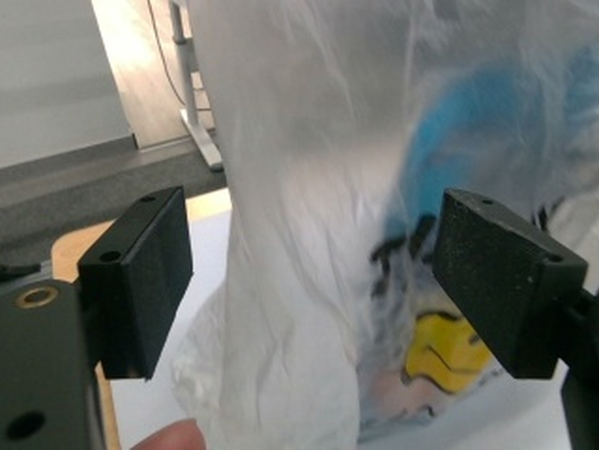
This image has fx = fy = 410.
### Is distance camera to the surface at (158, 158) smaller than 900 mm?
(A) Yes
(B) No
B

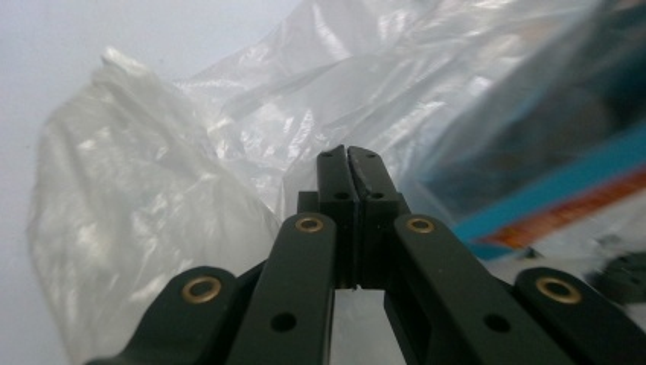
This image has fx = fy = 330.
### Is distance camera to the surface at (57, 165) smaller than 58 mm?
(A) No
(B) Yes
A

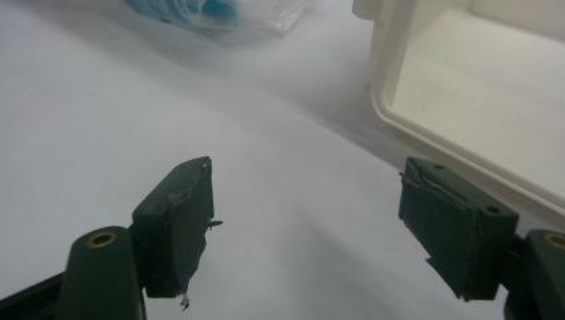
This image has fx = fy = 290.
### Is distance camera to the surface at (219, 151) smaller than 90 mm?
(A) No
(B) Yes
A

